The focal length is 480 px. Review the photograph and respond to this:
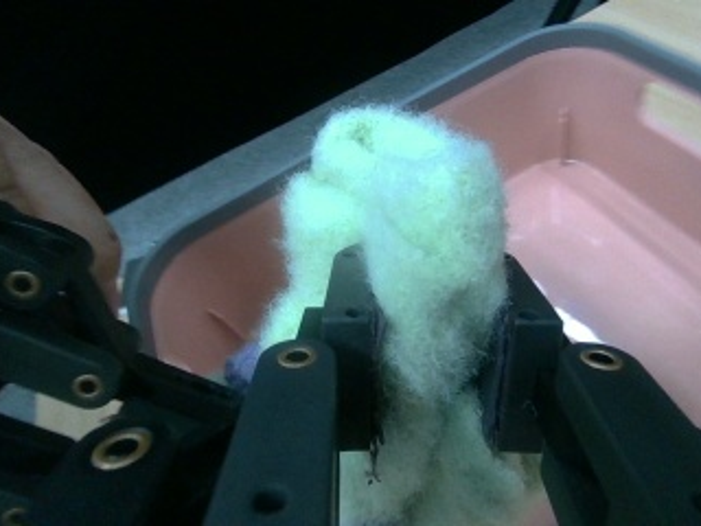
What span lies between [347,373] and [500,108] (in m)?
0.231

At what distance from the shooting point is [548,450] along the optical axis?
71mm

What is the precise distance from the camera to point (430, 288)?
0.073 m

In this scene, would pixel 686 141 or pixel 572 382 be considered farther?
pixel 686 141

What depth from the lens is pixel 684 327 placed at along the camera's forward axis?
8.54 inches

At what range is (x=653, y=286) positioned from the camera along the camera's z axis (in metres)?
0.233

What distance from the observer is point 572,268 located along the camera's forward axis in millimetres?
254

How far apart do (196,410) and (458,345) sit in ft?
0.165

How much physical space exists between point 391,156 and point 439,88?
0.182 metres

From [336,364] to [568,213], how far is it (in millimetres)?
248

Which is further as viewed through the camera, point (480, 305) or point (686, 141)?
point (686, 141)

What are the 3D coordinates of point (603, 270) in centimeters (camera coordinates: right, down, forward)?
(13.5, 0.4, 24.7)

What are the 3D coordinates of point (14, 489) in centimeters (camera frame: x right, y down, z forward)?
(-5.7, 3.9, 8.4)

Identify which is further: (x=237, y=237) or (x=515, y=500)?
(x=237, y=237)

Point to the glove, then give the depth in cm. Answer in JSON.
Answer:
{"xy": [404, 174], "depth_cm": 7.4}

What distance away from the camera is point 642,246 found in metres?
0.247

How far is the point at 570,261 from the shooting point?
0.840ft

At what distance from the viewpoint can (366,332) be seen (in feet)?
0.238
